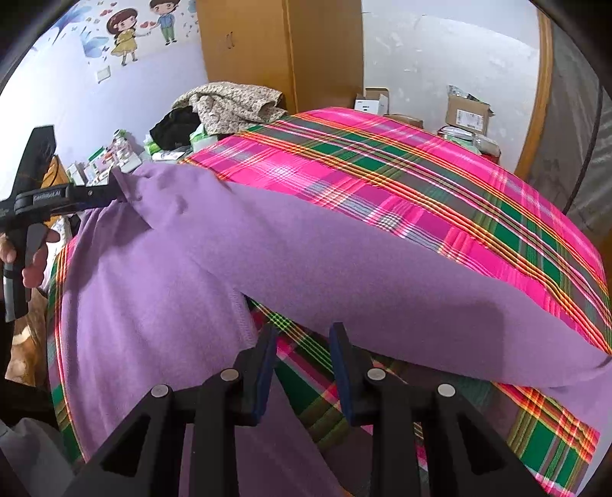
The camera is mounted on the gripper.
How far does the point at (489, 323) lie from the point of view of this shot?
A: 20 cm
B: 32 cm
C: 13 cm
C
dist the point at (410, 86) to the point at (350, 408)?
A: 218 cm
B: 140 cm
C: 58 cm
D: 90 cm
B
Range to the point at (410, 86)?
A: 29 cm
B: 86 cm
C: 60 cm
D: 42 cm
B
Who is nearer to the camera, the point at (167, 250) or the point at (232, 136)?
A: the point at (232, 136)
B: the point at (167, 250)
B
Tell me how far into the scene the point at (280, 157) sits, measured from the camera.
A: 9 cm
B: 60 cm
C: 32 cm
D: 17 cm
C
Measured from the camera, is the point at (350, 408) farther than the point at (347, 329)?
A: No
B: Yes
A
